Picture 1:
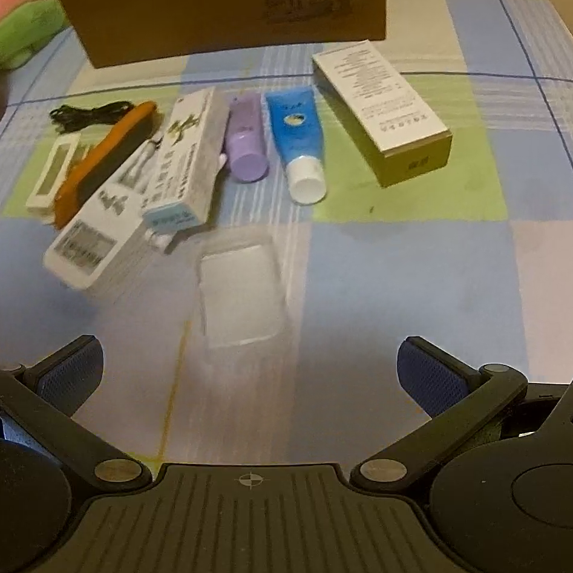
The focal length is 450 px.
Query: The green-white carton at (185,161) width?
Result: 1.9 inches
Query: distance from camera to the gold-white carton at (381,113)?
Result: 12.9 inches
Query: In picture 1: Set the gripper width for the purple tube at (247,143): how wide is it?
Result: 1.3 inches
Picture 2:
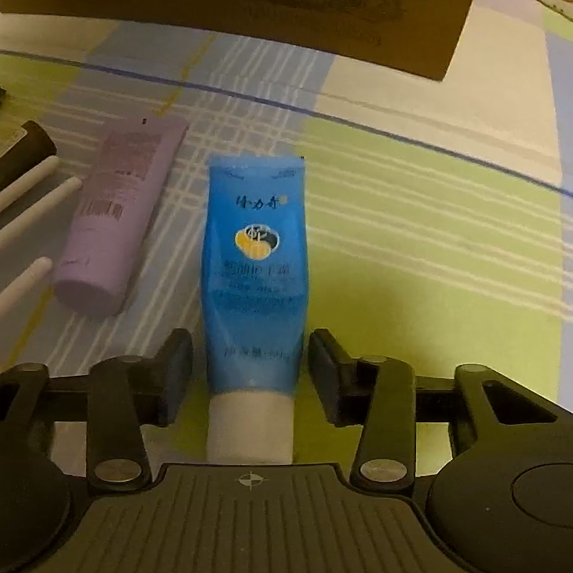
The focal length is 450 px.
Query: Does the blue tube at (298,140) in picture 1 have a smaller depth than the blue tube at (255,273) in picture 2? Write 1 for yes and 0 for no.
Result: 0
